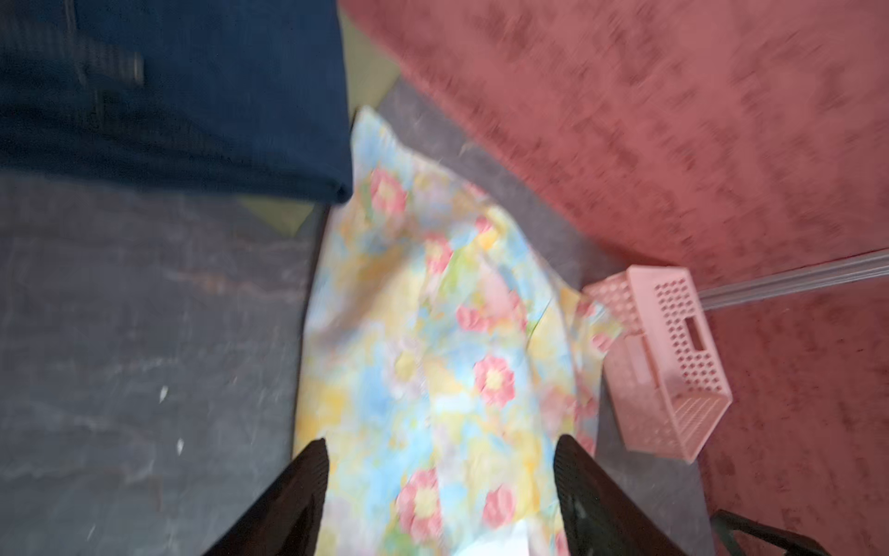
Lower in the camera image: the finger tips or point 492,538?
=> point 492,538
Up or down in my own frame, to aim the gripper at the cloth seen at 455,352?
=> down
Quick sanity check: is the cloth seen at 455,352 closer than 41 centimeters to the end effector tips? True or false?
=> true
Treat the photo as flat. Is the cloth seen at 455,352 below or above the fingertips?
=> above
